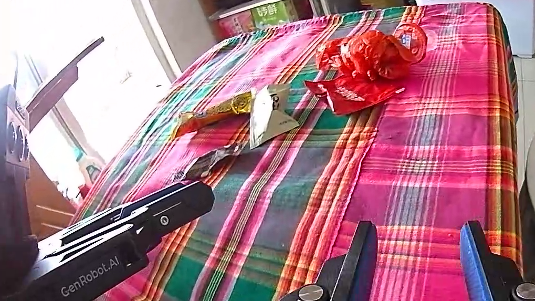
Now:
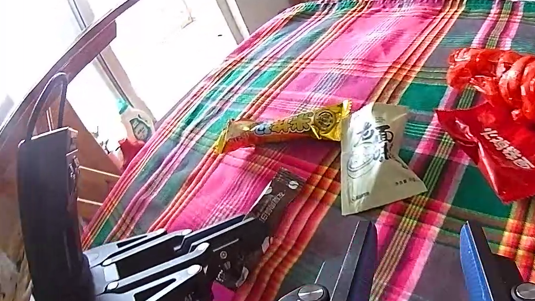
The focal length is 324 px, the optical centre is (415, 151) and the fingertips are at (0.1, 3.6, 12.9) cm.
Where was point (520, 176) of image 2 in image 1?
[350, 103]
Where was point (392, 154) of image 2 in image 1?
[278, 108]
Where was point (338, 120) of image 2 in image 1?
[249, 100]
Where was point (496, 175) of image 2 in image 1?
[334, 104]
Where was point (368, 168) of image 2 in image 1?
[264, 119]
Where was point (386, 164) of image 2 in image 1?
[273, 113]
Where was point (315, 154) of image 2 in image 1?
[234, 125]
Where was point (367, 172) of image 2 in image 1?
[264, 121]
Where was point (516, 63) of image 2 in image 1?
[349, 41]
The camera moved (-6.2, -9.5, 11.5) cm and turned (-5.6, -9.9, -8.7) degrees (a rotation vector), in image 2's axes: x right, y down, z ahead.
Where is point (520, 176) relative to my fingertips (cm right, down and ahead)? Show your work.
In image 1: (350, 103)
Lens distortion: small
Without the rotation = (350, 103) rotated by (5.6, 9.9, 8.7) degrees = (416, 66)
Disparity in y = 66 - 176 = -110 px
Pixels from centre = 66 - 151 = -85 px
Depth = (focal length × move down - pixels from centre × move ahead) / disparity = (324 × (-9.5) - (-85) × 11.5) / (-110) = (-3078 - (-977.5)) / (-110) = -2100.5 / (-110) = 19.1 cm
Right of the camera ≈ 6.4 cm
Down from the camera ≈ 1.5 cm
From the fingertips = (right, down, depth) - fingertips = (6.4, 1.5, 19.1) - (0.1, 3.6, 12.9) = (6.3, -2.1, 6.2) cm
Between the fingers? no
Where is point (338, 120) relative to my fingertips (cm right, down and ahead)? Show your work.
In image 1: (249, 100)
Lens distortion: too large to triangulate
Depth ≈ 25.1 cm
Right of the camera ≈ -6.1 cm
Down from the camera ≈ -2.5 cm
From the fingertips = (right, down, depth) - fingertips = (-6.1, -2.5, 25.1) - (0.1, 3.6, 12.9) = (-6.2, -6.1, 12.2) cm
Between the fingers? no
